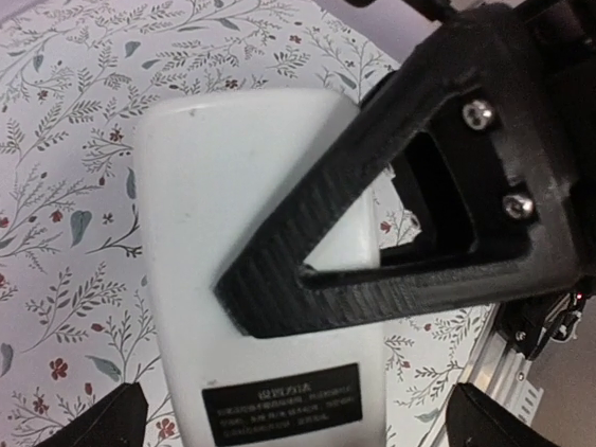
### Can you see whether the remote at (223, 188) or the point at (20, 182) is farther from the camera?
point at (20, 182)

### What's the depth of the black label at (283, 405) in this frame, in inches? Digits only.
3.0

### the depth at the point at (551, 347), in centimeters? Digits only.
35.5

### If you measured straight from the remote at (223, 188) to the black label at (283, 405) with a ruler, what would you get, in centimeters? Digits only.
5.1

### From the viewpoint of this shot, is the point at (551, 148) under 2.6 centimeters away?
Nope

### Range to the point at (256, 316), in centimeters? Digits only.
7.0

